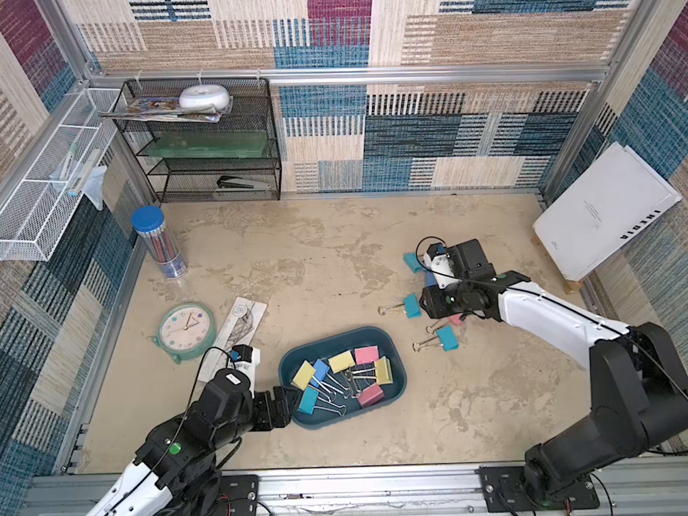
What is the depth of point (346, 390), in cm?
86.2
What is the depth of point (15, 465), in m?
0.733
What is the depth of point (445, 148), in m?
1.158
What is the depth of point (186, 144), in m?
0.997
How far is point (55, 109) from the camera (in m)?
0.855
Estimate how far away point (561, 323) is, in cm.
54.1
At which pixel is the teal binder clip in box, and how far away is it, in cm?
(310, 396), 84.5 cm
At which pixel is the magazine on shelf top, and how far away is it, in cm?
(209, 106), 80.7 cm
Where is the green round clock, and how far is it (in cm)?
(187, 330), 93.6 cm
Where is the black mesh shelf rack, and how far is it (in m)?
(214, 140), 1.086 m
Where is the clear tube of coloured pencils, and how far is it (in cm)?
(148, 221), 92.9 cm
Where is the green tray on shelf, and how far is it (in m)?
(209, 145), 0.985 m
